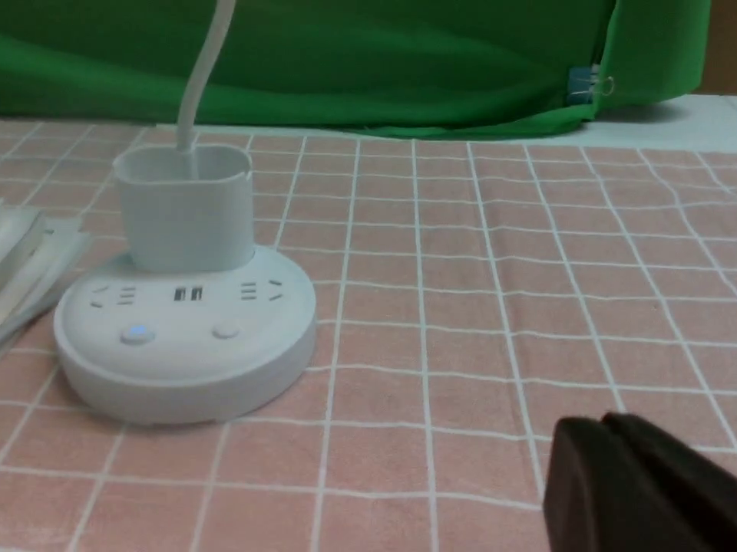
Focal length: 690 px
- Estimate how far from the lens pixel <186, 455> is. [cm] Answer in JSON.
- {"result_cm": 31.1}
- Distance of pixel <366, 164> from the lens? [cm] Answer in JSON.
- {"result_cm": 57.3}
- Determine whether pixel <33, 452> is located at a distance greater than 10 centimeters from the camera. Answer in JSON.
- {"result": true}
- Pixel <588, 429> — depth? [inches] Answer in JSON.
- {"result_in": 4.1}
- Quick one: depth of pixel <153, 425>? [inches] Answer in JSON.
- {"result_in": 12.8}
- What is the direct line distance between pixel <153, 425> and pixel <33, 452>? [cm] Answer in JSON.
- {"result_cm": 5.2}
